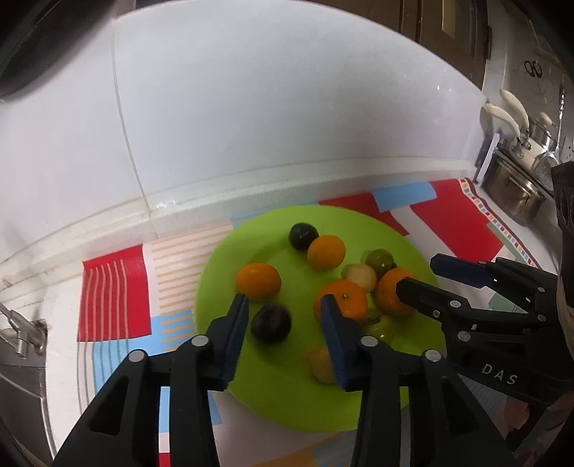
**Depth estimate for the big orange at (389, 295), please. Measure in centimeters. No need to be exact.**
About 16 cm from the camera.

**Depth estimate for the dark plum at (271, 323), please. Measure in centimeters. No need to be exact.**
About 14 cm from the camera.

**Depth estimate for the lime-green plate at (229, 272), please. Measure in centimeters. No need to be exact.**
About 18 cm from the camera.

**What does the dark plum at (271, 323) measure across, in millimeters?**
Something like 27 mm.

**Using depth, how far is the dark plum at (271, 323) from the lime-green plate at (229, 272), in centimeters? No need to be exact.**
Somewhere around 6 cm.

